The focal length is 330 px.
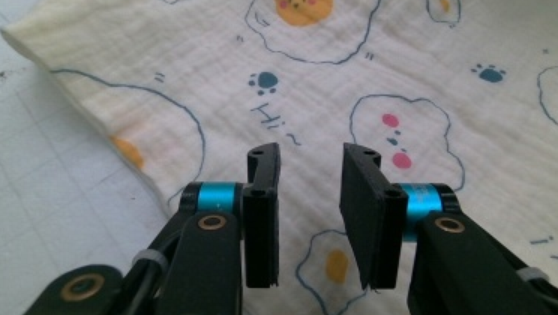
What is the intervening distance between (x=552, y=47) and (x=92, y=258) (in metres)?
0.258

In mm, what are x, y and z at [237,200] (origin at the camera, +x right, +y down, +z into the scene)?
(-10, 10, 79)

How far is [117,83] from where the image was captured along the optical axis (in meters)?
0.161

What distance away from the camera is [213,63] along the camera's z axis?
0.558 feet

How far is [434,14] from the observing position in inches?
7.88

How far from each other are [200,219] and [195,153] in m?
0.074

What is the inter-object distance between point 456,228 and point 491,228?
0.077m

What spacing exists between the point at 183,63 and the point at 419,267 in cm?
14.7

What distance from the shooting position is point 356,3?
0.663ft

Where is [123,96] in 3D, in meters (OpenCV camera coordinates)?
(-0.075, -0.029, 0.157)

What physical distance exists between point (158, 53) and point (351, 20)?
11.3 cm

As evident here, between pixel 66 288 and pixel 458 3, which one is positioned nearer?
pixel 66 288

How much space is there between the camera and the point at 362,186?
8.1cm

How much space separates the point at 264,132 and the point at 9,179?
10.7 cm

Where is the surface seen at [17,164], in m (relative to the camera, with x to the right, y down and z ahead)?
(-0.110, 0.003, 0.136)

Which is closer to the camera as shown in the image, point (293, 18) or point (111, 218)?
point (111, 218)

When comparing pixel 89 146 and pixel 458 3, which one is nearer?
pixel 89 146

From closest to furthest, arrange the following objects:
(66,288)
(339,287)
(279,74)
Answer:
(66,288) → (339,287) → (279,74)

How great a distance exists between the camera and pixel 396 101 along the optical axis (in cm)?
16.1

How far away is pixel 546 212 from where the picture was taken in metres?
0.133

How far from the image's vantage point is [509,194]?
13.7 centimetres

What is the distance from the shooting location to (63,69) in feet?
0.522

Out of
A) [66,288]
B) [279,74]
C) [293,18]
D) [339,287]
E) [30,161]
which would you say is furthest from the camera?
[293,18]
